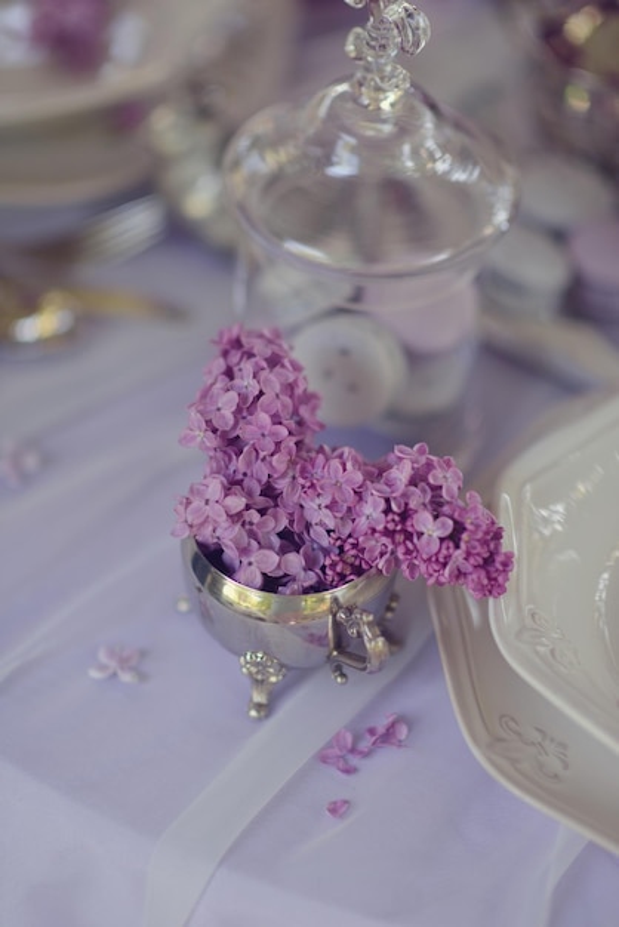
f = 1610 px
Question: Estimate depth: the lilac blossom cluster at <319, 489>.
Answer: about 21.4in

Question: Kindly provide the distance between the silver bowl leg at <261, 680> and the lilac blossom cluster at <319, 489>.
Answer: about 3.2in

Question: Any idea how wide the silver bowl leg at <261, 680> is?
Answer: about 0.6in

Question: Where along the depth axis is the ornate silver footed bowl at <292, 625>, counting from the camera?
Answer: about 21.9in

